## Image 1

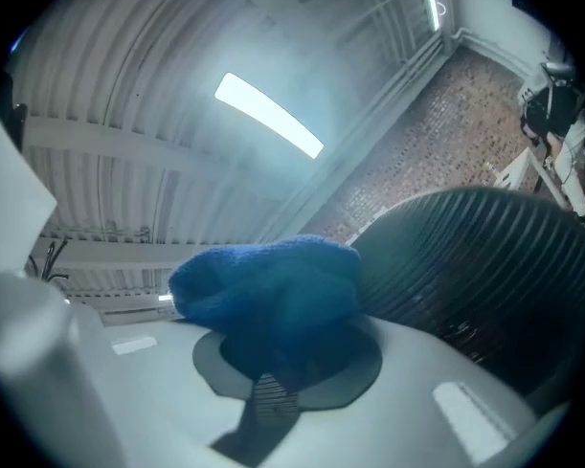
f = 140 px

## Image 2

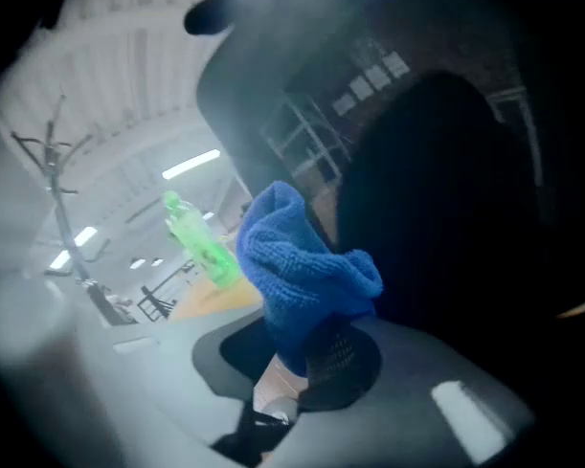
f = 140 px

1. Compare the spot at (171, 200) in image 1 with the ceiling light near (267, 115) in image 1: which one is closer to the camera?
The ceiling light near (267, 115) in image 1.
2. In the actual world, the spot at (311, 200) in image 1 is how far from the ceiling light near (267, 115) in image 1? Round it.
1.6 meters.
